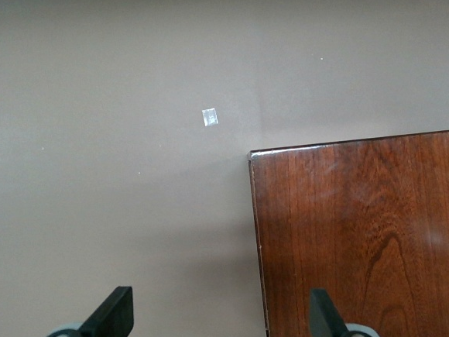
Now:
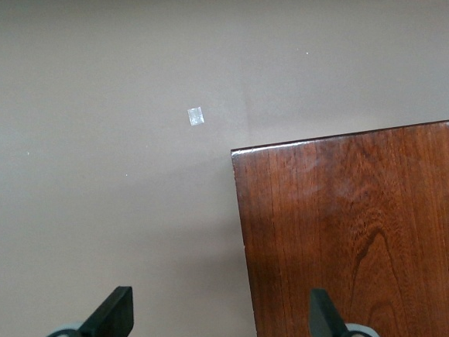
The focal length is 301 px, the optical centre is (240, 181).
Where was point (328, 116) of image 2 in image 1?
[340, 121]
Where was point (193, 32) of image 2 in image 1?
[211, 34]
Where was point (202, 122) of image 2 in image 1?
[216, 122]
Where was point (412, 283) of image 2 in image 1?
[424, 288]
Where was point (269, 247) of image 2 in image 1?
[284, 248]
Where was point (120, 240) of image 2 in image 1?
[130, 237]
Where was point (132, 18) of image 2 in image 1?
[151, 18]
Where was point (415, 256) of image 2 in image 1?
[427, 261]
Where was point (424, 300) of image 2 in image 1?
[435, 305]
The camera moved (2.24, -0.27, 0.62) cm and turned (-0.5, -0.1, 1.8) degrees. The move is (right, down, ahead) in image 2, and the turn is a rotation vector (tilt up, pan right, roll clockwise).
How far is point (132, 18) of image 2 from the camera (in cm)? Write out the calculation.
Same point in image 1: (151, 18)
Lens distortion: small
With the camera's turn undone = (151, 18) rotated by (0.5, 0.1, -1.8) degrees = (146, 18)
Disparity in x = 146 - 132 = 14 px
Pixels from centre = 146 - 240 = -94 px
Depth = (focal length * move right - pixels from centre * move ahead) / disparity = (301 * 2.24 - (-94) * 0.62) / 14 = (674.24 - (-58.28)) / 14 = 732.52 / 14 = 52.3 cm
